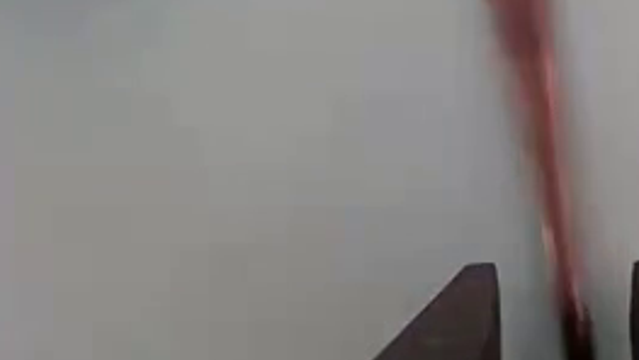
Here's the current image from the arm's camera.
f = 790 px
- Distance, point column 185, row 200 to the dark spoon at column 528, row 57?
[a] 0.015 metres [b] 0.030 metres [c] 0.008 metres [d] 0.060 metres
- d
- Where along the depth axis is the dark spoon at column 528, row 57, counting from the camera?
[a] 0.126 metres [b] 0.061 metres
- a
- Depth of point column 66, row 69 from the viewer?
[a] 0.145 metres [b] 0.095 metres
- a
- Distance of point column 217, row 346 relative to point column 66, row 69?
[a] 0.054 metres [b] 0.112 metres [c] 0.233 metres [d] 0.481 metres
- a
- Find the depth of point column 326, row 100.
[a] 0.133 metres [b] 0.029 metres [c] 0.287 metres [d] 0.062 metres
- a
